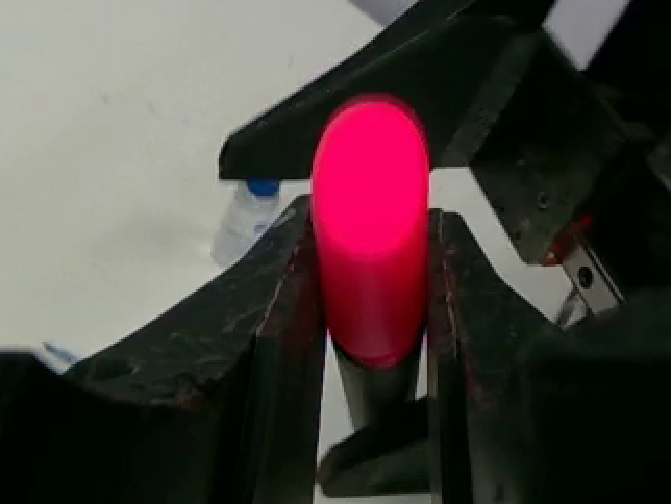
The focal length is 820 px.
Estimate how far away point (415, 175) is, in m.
0.118
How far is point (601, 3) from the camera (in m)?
0.771
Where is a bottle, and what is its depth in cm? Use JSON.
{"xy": [253, 209], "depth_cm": 55.5}
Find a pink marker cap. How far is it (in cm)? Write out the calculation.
Pixel: (374, 161)
Edges: (370, 98), (370, 365)
Apparent size = 365 - 98 = 267 px
Physical size ≈ 4.1 cm
Depth = focal length × physical size / apparent size = 820 × 4.1 / 267 = 12.6 cm
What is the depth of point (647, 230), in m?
0.211
